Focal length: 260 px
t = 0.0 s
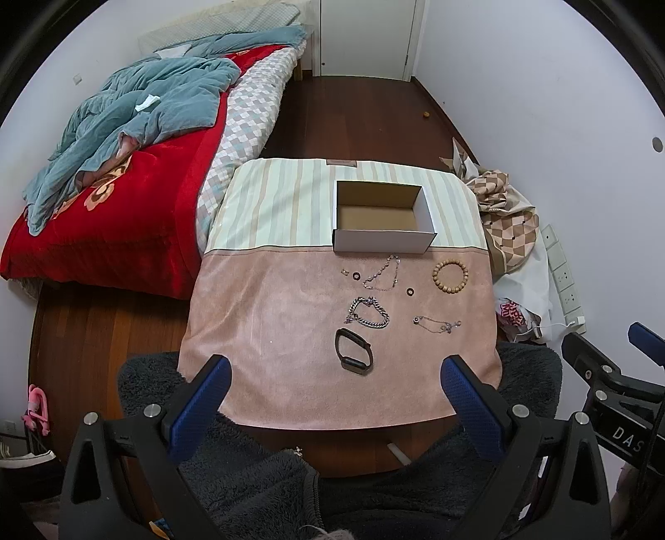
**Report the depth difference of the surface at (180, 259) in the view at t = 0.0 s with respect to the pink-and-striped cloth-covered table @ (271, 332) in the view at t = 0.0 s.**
4.9 inches

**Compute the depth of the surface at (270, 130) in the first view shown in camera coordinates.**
28.0 inches

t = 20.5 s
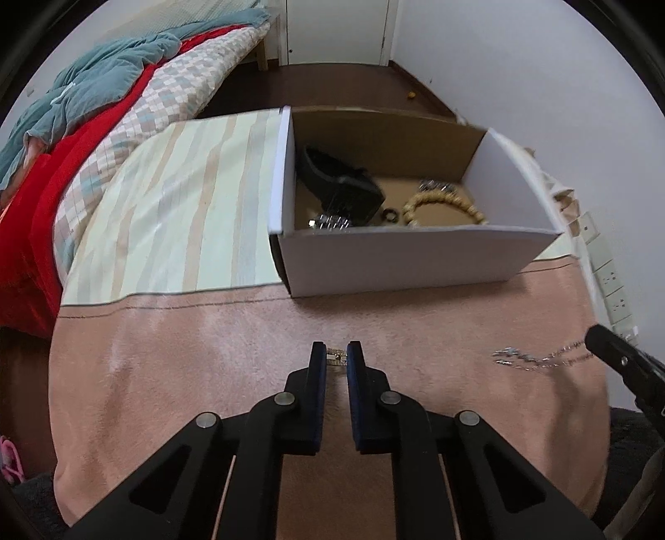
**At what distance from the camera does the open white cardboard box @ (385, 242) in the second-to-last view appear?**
17.4 inches

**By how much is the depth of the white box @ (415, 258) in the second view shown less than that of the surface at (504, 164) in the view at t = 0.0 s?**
32.4 inches

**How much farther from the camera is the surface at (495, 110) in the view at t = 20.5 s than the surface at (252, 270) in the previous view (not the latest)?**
12.3 inches

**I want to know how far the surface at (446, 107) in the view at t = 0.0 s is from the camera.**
54.7 inches

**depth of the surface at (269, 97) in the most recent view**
46.0 inches

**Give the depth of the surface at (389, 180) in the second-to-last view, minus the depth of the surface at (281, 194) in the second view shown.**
17.7 inches

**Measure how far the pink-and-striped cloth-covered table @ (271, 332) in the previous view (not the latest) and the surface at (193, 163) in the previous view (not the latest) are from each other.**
17.8 inches

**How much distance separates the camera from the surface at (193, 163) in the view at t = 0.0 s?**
19.8 inches

